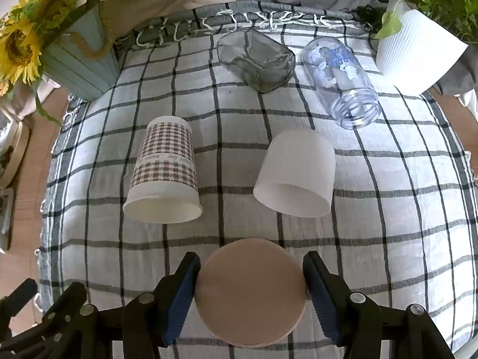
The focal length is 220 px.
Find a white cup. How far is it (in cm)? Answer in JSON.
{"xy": [297, 173], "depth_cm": 16.1}
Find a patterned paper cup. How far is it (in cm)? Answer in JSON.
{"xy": [163, 194], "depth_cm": 15.8}
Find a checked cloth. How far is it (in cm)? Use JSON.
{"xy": [404, 234], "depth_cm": 20.3}
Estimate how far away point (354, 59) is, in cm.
19.9
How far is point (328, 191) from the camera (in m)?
0.166
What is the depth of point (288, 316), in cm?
9.2
